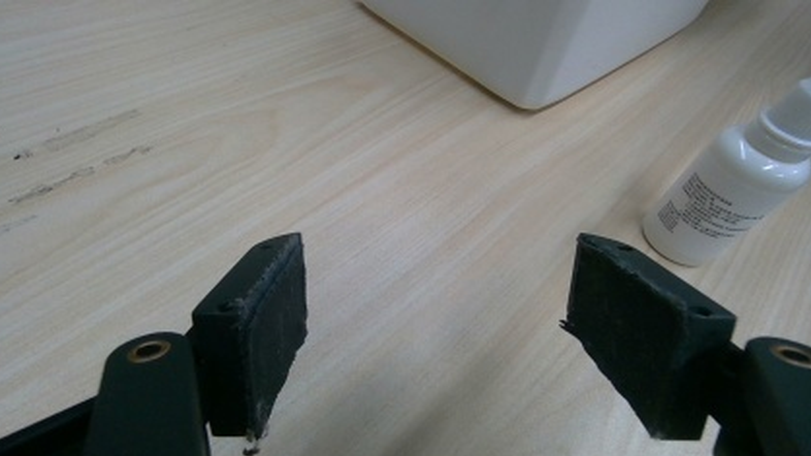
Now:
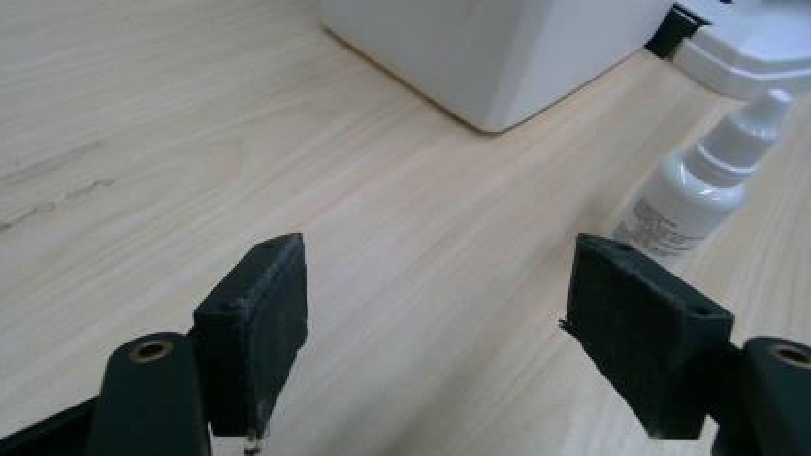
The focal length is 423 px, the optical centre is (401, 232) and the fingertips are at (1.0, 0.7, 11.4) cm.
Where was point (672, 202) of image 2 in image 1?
[728, 178]
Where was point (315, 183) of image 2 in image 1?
[350, 155]
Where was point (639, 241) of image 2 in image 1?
[688, 221]
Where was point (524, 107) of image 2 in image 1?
[565, 84]
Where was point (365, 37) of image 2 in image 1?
[400, 11]
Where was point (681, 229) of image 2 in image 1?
[737, 208]
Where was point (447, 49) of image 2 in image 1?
[486, 22]
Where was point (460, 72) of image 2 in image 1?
[500, 46]
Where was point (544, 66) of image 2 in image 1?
[588, 41]
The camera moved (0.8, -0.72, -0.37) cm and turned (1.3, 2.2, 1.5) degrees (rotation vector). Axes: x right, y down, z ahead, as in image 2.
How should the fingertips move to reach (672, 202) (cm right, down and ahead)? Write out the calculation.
Match in image 1: (728, 178)
Lens distortion: small
Without the rotation = (728, 178) rotated by (-1.3, -2.2, -1.5) degrees = (701, 181)
Disparity in x = 701 - 672 = 29 px
Pixels from centre = 701 - 401 = 300 px
Depth = (focal length · move right - pixels from centre · move ahead) / disparity = (423 · 0.8 - 300 · (-0.37)) / 29 = (338.4 - (-111)) / 29 = 449.4 / 29 = 15.5 cm
Right of the camera = (x - centre x) · depth / focal length = (672 - 401) · 15.5 / 423 = 9.9 cm
Down from the camera = (y - centre y) · depth / focal length = (202 - 232) · 15.5 / 423 = -1.1 cm
Offset = (right, down, depth) - fingertips = (9.9, -1.1, 15.5) - (1.0, 0.7, 11.4) = (8.9, -1.8, 4.1) cm
Between the fingers? no
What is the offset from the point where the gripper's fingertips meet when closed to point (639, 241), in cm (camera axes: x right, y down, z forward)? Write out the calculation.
Match in image 1: (688, 221)
Lens distortion: small
Without the rotation = (688, 221) rotated by (-1.3, -2.2, -1.5) degrees = (664, 224)
Disparity in x = 664 - 639 = 25 px
Pixels from centre = 664 - 401 = 263 px
Depth = (focal length · move right - pixels from centre · move ahead) / disparity = (423 · 0.8 - 263 · (-0.37)) / 25 = (338.4 - (-97.31)) / 25 = 435.71 / 25 = 17.4 cm
Right of the camera = (x - centre x) · depth / focal length = (639 - 401) · 17.4 / 423 = 9.8 cm
Down from the camera = (y - centre y) · depth / focal length = (241 - 232) · 17.4 / 423 = 0.4 cm
Offset = (right, down, depth) - fingertips = (9.8, 0.4, 17.4) - (1.0, 0.7, 11.4) = (8.8, -0.3, 6.0) cm
Between the fingers? no
